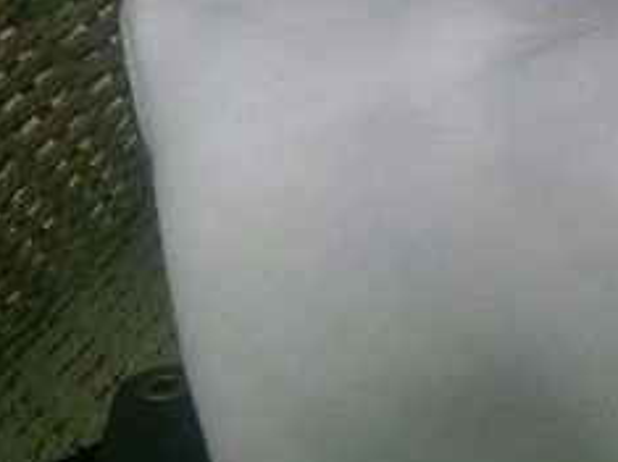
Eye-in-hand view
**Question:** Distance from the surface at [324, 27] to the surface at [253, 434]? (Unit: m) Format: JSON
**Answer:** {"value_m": 0.05}

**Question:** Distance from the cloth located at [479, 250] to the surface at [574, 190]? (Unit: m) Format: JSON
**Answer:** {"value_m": 0.01}

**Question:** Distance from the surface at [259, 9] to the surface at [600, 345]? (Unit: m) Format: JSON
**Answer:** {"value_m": 0.05}

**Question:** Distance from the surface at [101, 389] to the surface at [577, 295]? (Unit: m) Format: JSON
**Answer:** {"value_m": 0.20}

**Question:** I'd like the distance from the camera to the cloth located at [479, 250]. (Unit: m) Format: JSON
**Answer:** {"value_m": 0.05}

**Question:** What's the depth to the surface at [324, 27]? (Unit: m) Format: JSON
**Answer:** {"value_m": 0.07}

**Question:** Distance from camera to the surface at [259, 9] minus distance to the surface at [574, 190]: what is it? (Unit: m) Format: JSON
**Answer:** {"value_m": 0.02}

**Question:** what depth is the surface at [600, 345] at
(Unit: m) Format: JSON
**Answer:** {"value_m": 0.05}

